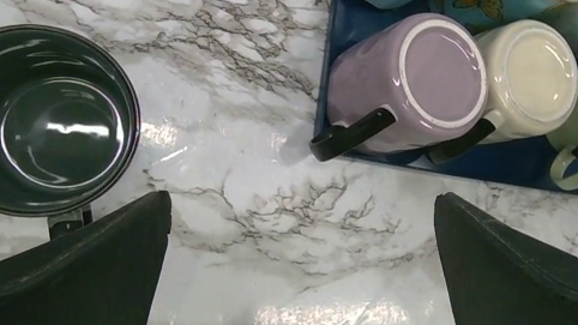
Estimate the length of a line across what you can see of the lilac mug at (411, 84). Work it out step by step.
Actual size: about 11.0 cm
Endpoints: (328, 88), (486, 82)
Apparent size = sqrt((486 - 328)^2 + (88 - 82)^2) = 158 px
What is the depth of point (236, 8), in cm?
34.5
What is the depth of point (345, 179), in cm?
36.7
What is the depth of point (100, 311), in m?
0.10
